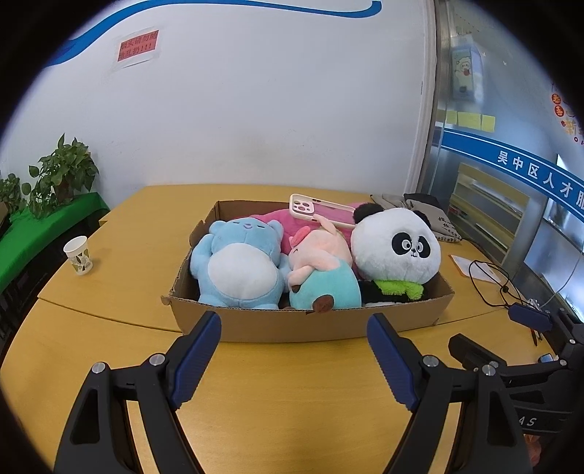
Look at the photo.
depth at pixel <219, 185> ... 870 mm
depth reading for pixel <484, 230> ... 636 mm
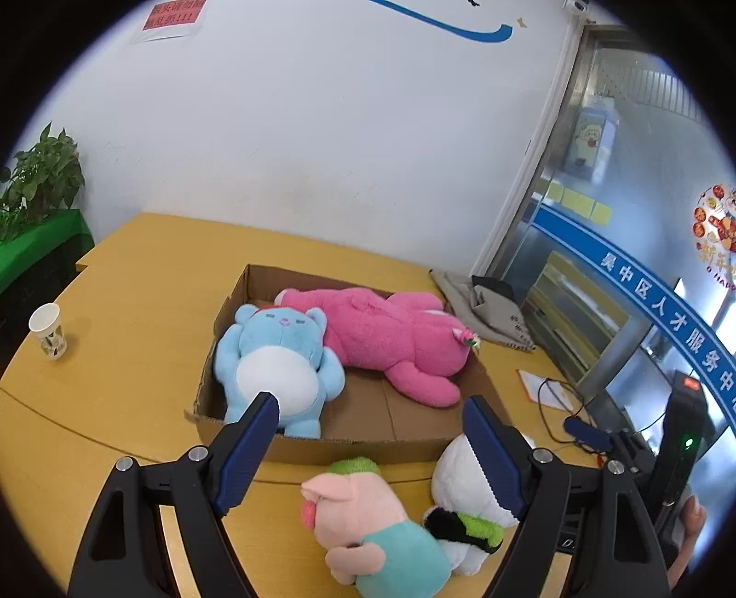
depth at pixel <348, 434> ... 370 mm
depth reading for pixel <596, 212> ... 657 mm
